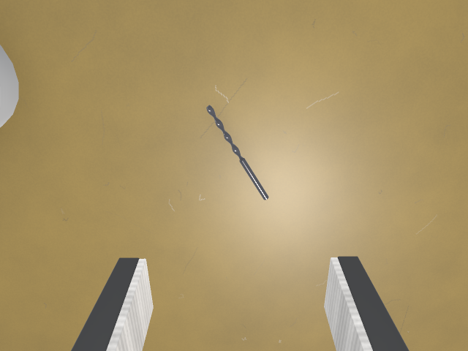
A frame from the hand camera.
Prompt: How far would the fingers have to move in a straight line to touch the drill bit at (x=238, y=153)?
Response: 8.0 cm.

